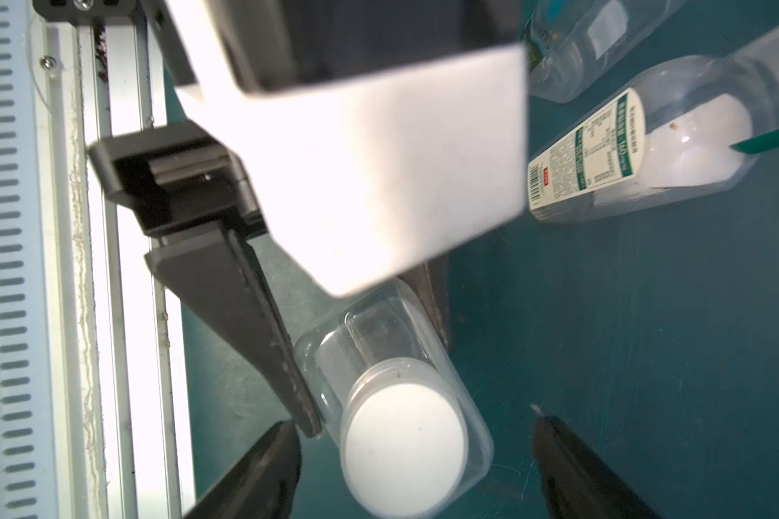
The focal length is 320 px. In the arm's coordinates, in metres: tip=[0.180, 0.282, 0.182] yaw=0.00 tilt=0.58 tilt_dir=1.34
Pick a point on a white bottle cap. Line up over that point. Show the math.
White bottle cap: at (405, 434)
Where the gripper would land: (413, 441)
Error right in the image ≈ -0.003 m
Error up in the image ≈ 0.003 m
Image right, in the arm's axes = (cos(yaw), sin(yaw)) = (cos(0.00), sin(0.00)) = (1.000, 0.000)
Image up, in the arm's axes = (-sin(yaw), cos(yaw)) = (0.000, 1.000)
Move = error right * image right + error up * image up = -0.003 * (1.000, 0.000) + 0.003 * (0.000, 1.000) = (-0.003, 0.003) m
Target = tip + move = (0.180, 0.282) + (-0.003, 0.003) = (0.177, 0.285) m
Length of the move = sqrt((-0.003)^2 + 0.003^2) = 0.004 m
Lined up already (within 0.02 m)? 0.004 < 0.02, so yes
